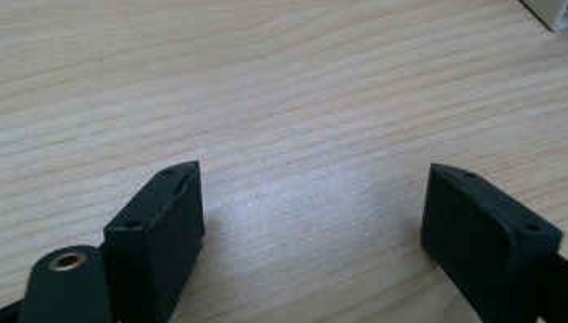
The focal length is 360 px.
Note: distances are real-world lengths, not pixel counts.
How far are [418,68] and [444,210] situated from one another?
8.3 cm

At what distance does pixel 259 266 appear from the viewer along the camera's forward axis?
0.104m

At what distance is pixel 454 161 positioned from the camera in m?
0.123

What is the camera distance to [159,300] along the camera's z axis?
2.62 inches

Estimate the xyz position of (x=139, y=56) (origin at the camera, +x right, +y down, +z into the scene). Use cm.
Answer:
(-5.9, -4.3, 14.4)

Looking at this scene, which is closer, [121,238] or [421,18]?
[121,238]

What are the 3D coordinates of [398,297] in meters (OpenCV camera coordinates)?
(0.033, 0.039, 0.100)

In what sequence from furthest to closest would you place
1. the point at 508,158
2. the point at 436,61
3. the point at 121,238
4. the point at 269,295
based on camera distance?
the point at 436,61 > the point at 508,158 > the point at 269,295 > the point at 121,238

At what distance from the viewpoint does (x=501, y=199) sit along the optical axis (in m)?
0.071

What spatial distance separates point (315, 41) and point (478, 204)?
0.102 m

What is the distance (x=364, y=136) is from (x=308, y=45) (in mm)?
49

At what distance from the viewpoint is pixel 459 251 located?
3.03 inches

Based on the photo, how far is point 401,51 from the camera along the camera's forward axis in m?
0.149

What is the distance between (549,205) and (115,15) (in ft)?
0.601

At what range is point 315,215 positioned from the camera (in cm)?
11.2

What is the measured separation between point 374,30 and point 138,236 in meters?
0.133

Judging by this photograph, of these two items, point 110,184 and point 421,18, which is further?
point 421,18

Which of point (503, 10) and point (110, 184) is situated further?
point (503, 10)

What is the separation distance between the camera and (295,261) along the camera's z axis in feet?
0.344

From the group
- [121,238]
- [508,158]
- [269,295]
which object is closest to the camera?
[121,238]

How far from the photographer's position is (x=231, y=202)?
113 millimetres

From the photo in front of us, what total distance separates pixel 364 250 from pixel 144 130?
0.085 m

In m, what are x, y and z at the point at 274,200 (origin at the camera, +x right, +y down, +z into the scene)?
(-0.003, 0.013, 0.114)
